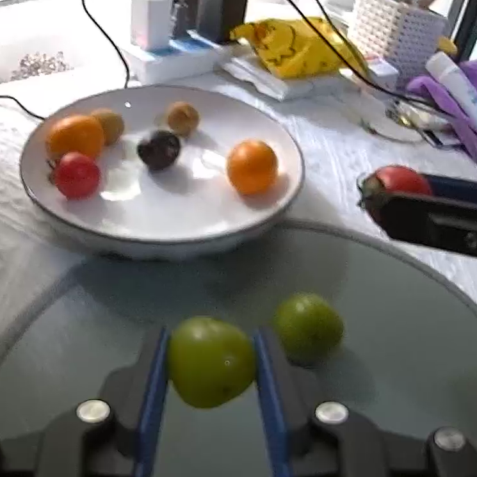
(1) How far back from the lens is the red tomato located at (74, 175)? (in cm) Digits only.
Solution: 21.1
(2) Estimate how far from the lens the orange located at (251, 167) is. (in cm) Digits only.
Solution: 23.0
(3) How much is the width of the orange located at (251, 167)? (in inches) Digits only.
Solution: 1.2
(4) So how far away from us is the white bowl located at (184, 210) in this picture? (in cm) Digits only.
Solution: 23.3
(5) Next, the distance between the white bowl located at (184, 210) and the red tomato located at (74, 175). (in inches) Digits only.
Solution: 2.7
